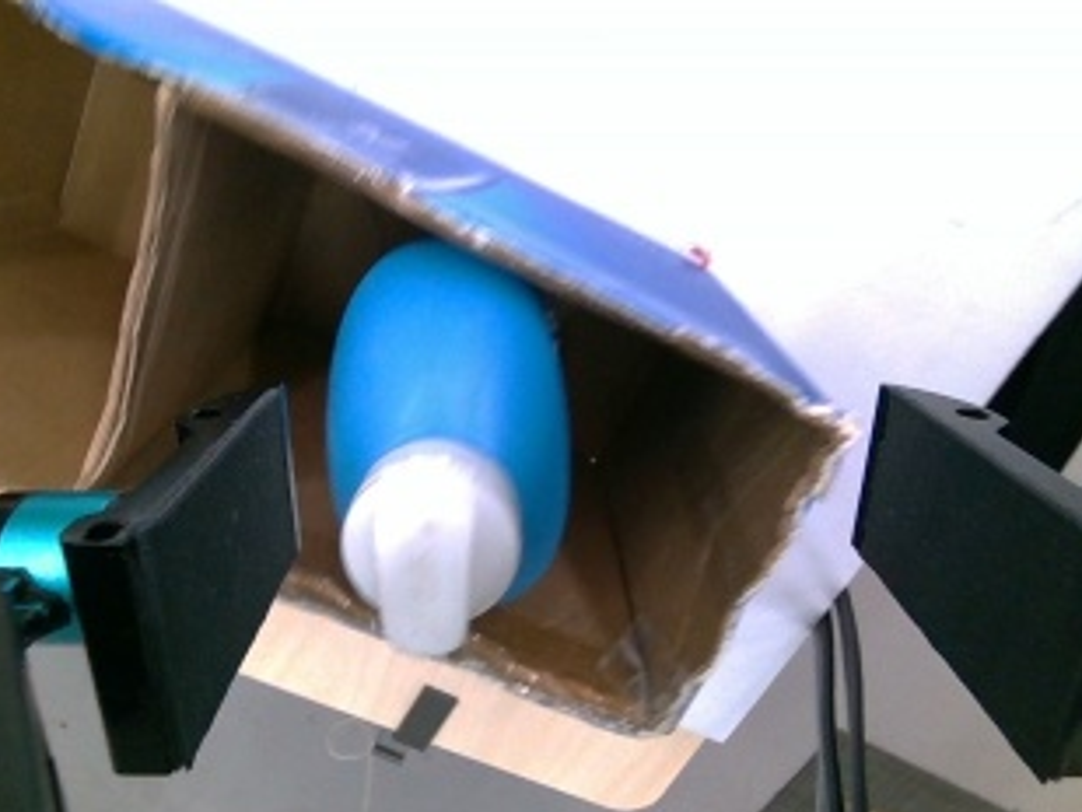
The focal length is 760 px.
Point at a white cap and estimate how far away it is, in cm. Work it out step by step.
Position in the image: (432, 530)
Endpoints: (377, 604), (493, 463)
Apparent size = √((493 - 377)² + (604 - 463)²) = 183 px
Real size ≈ 3.2 cm
Distance from the camera = focal length × real size / apparent size = 760 × 3.2 / 183 = 13.3 cm
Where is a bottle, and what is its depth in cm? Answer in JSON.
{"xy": [446, 400], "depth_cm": 14.6}
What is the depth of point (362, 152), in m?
0.152
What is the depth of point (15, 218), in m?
0.273
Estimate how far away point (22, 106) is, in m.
0.257
